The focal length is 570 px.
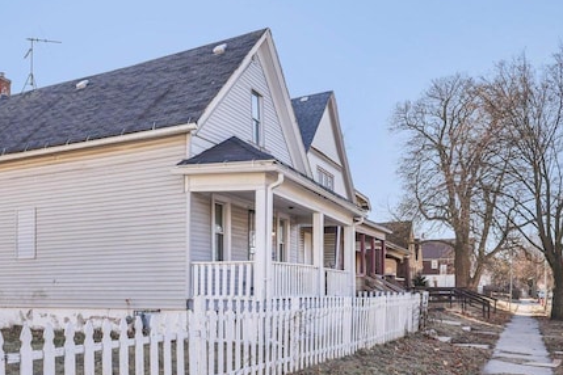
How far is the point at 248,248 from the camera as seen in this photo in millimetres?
15395

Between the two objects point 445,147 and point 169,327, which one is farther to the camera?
point 445,147

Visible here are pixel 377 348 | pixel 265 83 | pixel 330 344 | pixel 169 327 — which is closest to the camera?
pixel 169 327

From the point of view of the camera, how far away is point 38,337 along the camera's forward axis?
37.6ft

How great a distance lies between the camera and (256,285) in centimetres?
1112

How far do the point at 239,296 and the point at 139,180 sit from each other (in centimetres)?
353

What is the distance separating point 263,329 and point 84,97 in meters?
10.2

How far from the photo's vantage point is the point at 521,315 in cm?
3349

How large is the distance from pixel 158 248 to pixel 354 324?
14.4 ft

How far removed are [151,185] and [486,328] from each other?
1481 centimetres

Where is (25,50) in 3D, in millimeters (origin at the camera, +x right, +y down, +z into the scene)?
(-10125, -5437, 21978)

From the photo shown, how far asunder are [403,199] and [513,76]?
10.5m

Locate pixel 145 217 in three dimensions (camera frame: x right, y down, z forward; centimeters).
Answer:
(-296, 64, 1208)

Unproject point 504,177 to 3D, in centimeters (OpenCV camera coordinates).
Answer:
(1084, -44, 2891)

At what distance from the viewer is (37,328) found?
12.5 m

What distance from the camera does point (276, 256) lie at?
16.6 m

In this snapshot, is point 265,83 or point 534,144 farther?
point 534,144

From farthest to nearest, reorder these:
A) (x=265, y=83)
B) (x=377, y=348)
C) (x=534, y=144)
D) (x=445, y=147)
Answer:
(x=445, y=147) → (x=534, y=144) → (x=265, y=83) → (x=377, y=348)

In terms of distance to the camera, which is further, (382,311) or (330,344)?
(382,311)

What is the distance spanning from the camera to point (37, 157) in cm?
1325

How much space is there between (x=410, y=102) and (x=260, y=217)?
3088 cm

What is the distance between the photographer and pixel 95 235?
41.1 ft

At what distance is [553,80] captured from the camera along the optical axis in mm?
27901
